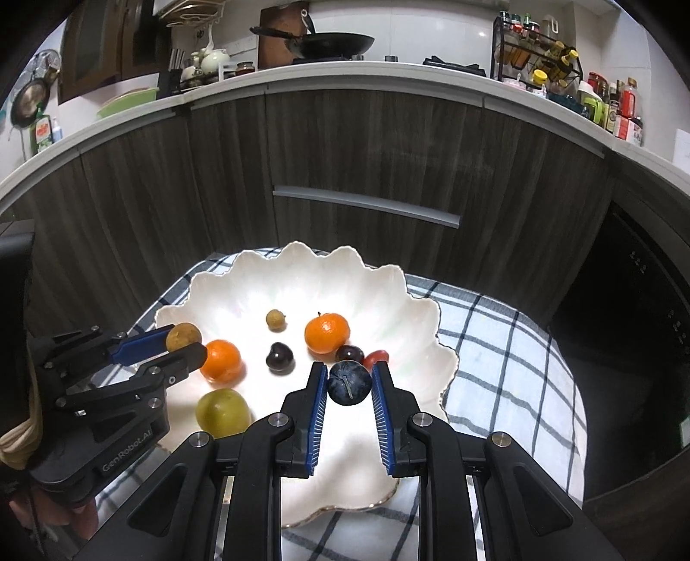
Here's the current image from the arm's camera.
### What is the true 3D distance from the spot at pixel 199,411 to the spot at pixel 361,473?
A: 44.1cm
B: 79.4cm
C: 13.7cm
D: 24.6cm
C

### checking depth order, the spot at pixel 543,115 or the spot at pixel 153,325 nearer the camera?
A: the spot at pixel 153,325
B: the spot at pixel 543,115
A

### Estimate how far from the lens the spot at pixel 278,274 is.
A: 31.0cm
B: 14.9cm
A

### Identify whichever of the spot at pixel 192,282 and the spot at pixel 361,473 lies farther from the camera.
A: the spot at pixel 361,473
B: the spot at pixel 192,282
B

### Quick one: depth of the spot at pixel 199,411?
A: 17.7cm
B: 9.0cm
A

